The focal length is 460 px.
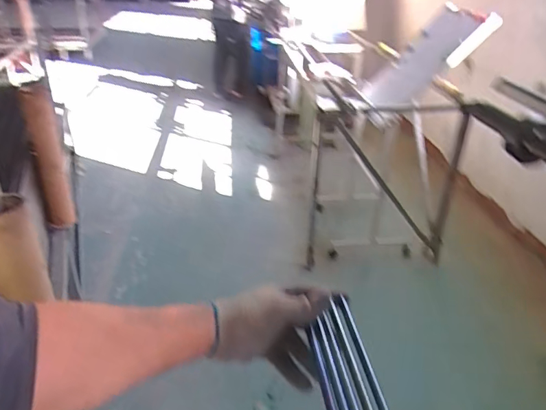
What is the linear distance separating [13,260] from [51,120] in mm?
938

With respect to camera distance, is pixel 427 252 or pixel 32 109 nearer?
pixel 32 109

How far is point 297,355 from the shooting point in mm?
565

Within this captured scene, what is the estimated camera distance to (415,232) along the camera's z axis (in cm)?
256.3

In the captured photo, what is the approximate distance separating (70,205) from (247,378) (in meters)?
0.922

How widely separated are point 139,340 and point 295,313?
16.8 centimetres

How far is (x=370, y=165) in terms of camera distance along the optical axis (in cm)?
268.5

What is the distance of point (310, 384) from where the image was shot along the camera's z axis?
0.568 meters

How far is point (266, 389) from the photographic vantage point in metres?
1.678

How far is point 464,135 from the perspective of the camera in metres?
2.369

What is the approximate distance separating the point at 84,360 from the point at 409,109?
6.356ft

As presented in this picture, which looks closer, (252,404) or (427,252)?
(252,404)

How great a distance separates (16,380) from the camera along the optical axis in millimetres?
384

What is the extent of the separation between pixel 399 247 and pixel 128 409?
1.595 meters

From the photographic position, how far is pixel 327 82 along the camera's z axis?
2.480m

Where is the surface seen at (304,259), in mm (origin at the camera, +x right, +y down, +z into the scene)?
(174, 299, 2524)

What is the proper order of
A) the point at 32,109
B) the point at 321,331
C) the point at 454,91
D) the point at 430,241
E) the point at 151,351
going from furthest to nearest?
1. the point at 430,241
2. the point at 454,91
3. the point at 32,109
4. the point at 321,331
5. the point at 151,351

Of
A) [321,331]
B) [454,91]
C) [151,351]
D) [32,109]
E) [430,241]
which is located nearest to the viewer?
[151,351]

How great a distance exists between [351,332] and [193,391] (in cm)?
140.1

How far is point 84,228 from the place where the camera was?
8.459 feet

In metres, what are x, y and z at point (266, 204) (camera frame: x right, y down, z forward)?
(-0.038, -0.002, 2.858)

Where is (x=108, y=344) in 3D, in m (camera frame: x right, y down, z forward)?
(-0.157, 0.134, 0.440)

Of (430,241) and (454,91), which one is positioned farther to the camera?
(430,241)
